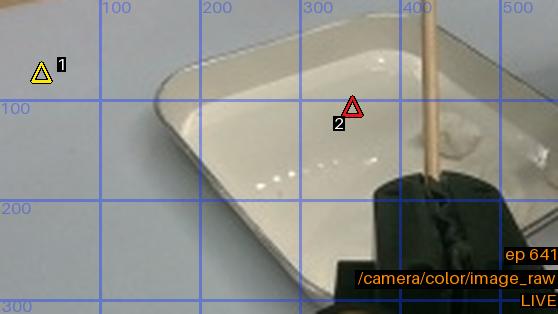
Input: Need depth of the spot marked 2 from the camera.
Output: 29.0cm
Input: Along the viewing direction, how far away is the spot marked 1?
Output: 31.3cm
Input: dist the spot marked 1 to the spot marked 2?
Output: 14.8cm
